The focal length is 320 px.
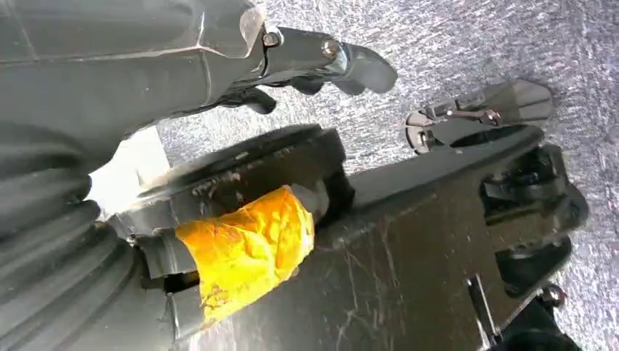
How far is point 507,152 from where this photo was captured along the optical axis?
0.197 metres

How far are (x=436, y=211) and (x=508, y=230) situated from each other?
2.46 inches

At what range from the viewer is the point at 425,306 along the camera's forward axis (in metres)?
0.161

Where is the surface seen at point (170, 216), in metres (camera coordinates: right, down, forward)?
(-0.054, 0.015, 0.123)

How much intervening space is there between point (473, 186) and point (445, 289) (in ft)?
0.194

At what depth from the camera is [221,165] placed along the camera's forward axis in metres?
0.126

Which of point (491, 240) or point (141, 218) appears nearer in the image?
point (141, 218)

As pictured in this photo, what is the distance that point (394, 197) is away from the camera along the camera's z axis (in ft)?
0.511

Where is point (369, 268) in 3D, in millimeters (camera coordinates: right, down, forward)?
(28, 42, 145)

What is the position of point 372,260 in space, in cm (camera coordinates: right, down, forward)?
(2.9, 3.8, 14.5)

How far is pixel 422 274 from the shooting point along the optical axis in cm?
16.0

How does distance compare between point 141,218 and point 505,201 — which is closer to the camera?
point 141,218

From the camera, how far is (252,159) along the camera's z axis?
12.6 cm

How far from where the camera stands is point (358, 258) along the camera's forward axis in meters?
0.142

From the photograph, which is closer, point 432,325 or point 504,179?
point 432,325

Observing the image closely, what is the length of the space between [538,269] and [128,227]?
25.5 cm

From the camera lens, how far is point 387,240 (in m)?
0.149

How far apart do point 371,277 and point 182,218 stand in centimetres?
8.7

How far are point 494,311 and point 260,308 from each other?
0.149m

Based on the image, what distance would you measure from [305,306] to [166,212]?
6.8 centimetres

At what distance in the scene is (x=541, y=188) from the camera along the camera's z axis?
0.207 meters
